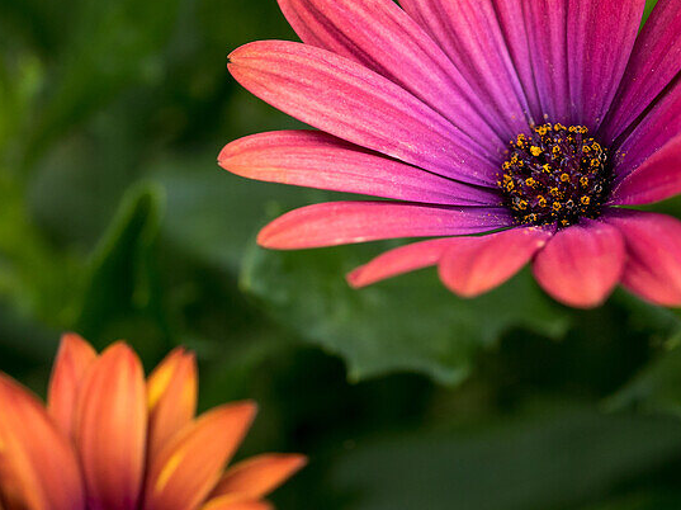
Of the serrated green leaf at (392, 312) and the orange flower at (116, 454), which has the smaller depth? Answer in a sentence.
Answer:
The orange flower is nearer.
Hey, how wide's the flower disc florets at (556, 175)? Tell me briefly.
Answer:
Roughly 0.5 in.
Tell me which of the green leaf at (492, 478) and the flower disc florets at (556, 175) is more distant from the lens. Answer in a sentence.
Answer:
I think the green leaf.
